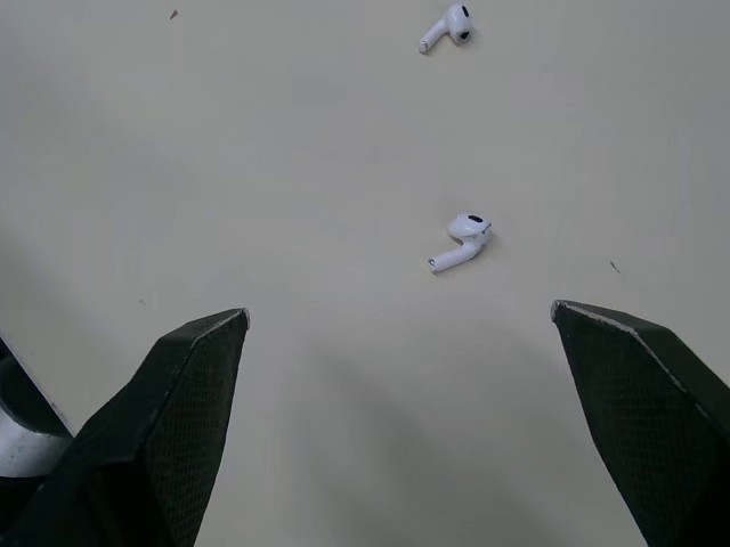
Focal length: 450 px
Q1. So which is further, the spot at column 416, row 27 or the spot at column 147, row 397?
(A) the spot at column 147, row 397
(B) the spot at column 416, row 27
A1. (B) the spot at column 416, row 27

Q2. How much farther off is the spot at column 487, row 19 than the spot at column 187, row 401?
(A) 27.5 cm
(B) 15.4 cm
A2. (B) 15.4 cm

Q3. Estimate the distance that separates the spot at column 567, row 324 and the spot at column 416, row 27.
(A) 13.1 cm
(B) 6.4 cm
(C) 9.1 cm
(D) 18.7 cm
A3. (D) 18.7 cm

Q4. What's farther from the viewpoint: the spot at column 567, row 324 or the spot at column 179, row 501?
(A) the spot at column 179, row 501
(B) the spot at column 567, row 324
A4. (B) the spot at column 567, row 324

Q5. please estimate depth for the spot at column 197, row 351
(A) 12.1 cm
(B) 7.6 cm
(C) 19.3 cm
(D) 31.0 cm
A5. (B) 7.6 cm

